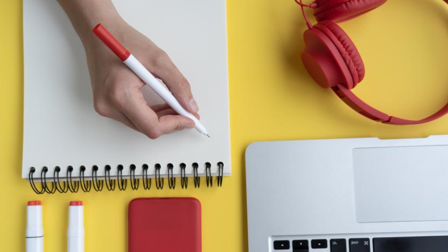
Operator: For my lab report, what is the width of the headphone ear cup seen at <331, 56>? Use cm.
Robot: approx. 6.7 cm
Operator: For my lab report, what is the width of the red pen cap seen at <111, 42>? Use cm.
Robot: approx. 1.0 cm
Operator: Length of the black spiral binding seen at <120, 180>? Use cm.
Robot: approx. 18.9 cm
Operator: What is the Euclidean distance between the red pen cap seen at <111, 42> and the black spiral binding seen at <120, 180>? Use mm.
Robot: approx. 153 mm
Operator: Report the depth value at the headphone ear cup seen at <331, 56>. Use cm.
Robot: approx. 54.8 cm
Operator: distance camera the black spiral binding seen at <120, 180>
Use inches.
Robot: approx. 23.4 in
